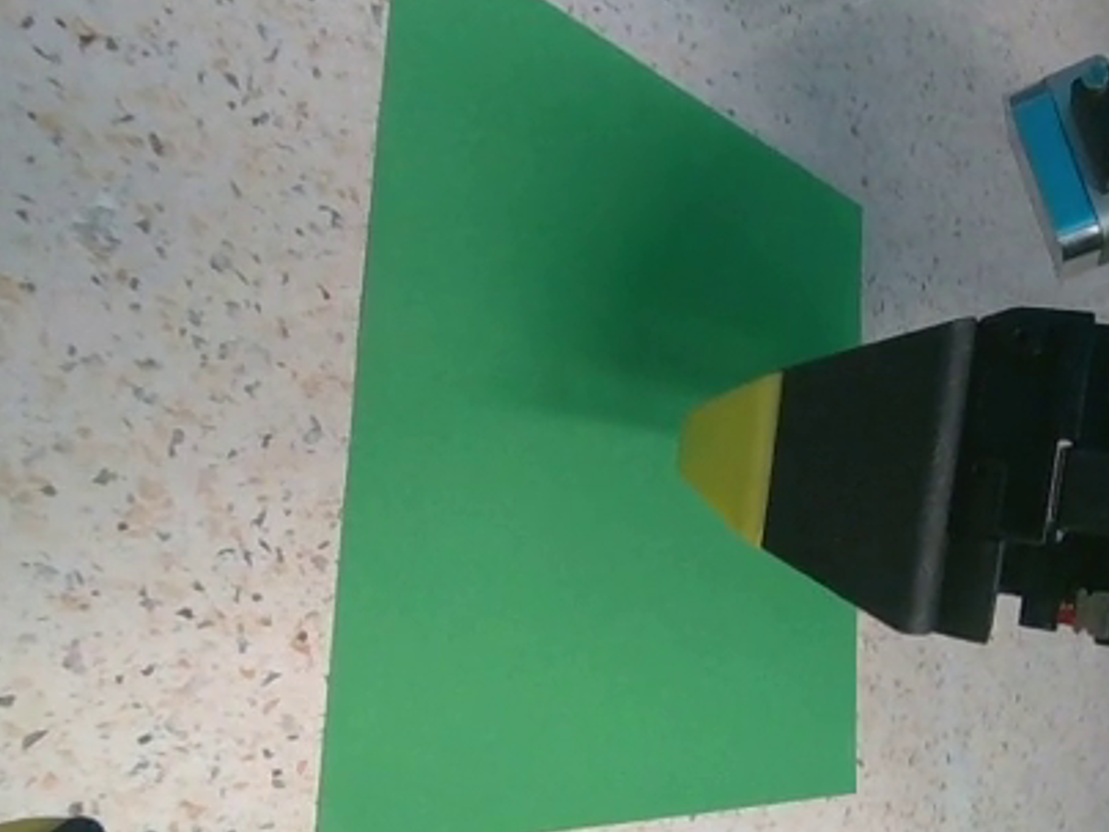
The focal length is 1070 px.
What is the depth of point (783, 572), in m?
0.319
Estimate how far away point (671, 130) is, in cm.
29.2
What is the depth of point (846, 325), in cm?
35.7
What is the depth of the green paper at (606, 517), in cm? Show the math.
Physical span ≈ 19.4 cm
Edges: (585, 824), (639, 68)
Apparent span = sqrt((639 - 585)^2 + (824 - 68)^2) = 758 px
Distance from the camera = focal length * physical span / apparent span = 1070 * 19.4 / 758 = 27.4 cm
